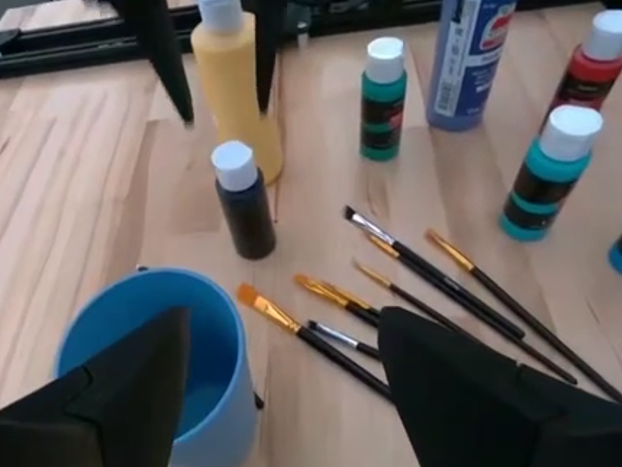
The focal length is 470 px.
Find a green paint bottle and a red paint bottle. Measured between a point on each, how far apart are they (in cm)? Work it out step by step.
Green paint bottle: pixel (383, 73), depth ≈ 34.2 cm
Red paint bottle: pixel (599, 55), depth ≈ 32.2 cm
Difference in the image plane ≈ 14.5 cm
Depth difference = 34.2 - 32.2 = 2.0 cm
Distance = √(difference in the image plane² + depth difference²) = √(14.5² + 2.0²) = 14.6 cm
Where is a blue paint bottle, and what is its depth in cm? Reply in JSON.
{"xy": [557, 158], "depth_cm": 28.0}
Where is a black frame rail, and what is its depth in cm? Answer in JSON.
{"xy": [13, 54], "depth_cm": 60.8}
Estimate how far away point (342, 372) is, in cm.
30.6
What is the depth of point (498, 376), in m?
0.069
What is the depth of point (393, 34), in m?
0.508
